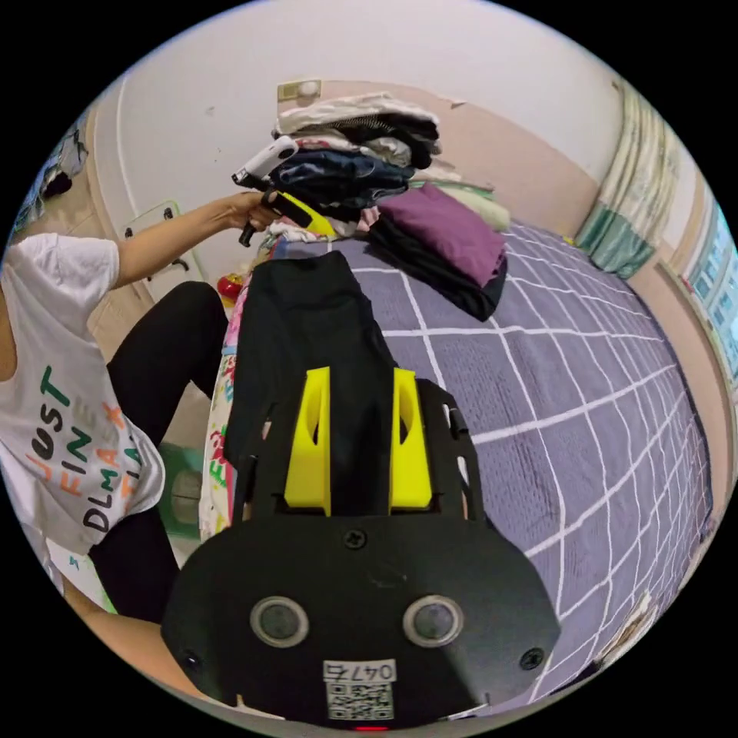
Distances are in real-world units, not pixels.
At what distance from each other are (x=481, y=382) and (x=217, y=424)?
38.5cm

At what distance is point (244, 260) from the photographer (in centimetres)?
102.1

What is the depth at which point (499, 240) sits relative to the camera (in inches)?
15.46

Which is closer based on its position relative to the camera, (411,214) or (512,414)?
(512,414)

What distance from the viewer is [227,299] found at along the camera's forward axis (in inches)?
41.01

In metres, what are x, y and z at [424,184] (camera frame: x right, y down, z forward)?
(0.130, -0.446, 0.389)

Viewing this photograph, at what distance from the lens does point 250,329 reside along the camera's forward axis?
0.29 m

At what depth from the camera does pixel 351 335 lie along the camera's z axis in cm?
30.3

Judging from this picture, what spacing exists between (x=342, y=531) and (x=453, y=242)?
45.2cm

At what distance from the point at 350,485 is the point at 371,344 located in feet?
0.60

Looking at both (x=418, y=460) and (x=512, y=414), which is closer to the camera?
(x=418, y=460)

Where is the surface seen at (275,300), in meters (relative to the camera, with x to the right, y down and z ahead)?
(-0.156, -0.118, 0.326)

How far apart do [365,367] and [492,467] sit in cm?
21.4

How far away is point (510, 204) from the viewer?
31.77 inches

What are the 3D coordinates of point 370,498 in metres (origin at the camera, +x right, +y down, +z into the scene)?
(0.000, 0.133, 0.207)

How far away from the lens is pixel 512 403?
28.6 cm

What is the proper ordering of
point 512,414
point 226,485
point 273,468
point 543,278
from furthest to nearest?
point 543,278 → point 512,414 → point 226,485 → point 273,468

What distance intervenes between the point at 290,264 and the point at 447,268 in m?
0.30

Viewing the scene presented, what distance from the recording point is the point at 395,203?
1.165 ft

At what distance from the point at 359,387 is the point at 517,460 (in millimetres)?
241

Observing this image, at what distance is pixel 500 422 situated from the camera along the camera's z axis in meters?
0.27

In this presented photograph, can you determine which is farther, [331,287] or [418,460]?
[331,287]

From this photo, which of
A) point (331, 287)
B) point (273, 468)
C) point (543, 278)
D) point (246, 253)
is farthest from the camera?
point (246, 253)
